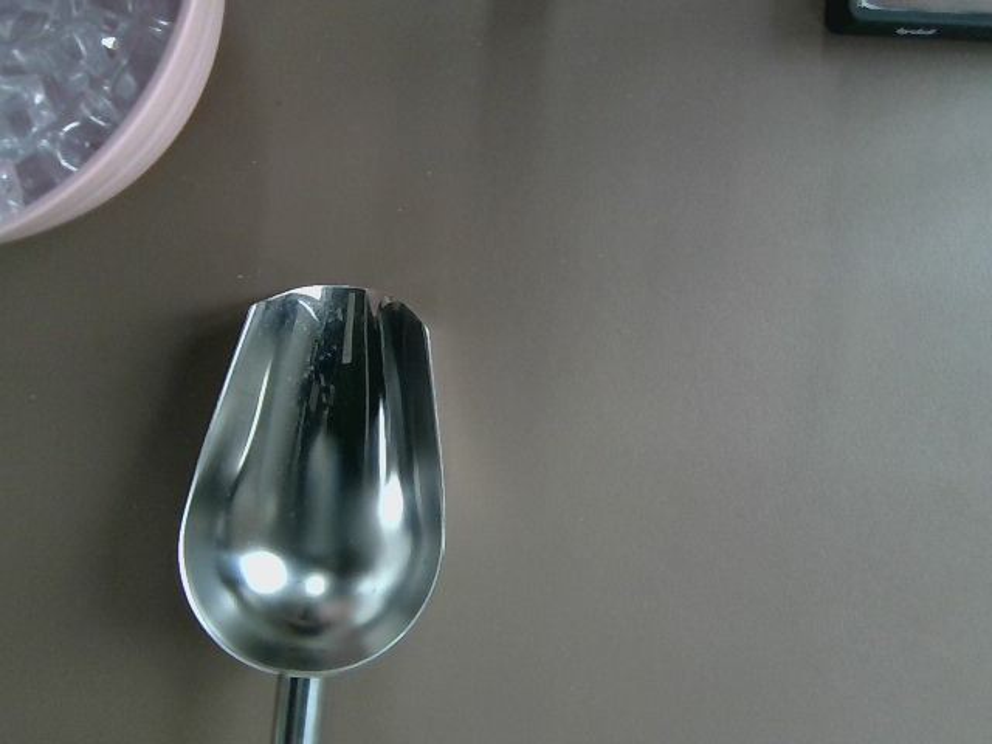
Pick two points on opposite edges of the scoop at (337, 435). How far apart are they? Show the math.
True size ≈ 15.2 cm
Edges: (278, 673), (374, 291)
Size in the image = sqrt((374 - 278)^2 + (673 - 291)^2) = 394 px
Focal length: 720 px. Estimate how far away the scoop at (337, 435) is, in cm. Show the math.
Distance = focal length * true size / size in the image = 720 * 15.2 / 394 = 27.8 cm
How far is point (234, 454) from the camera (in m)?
0.277
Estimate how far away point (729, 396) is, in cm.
31.8
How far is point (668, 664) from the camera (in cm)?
32.7
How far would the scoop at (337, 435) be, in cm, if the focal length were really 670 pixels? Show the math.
Distance = focal length * true size / size in the image = 670 * 15.2 / 394 = 25.8 cm
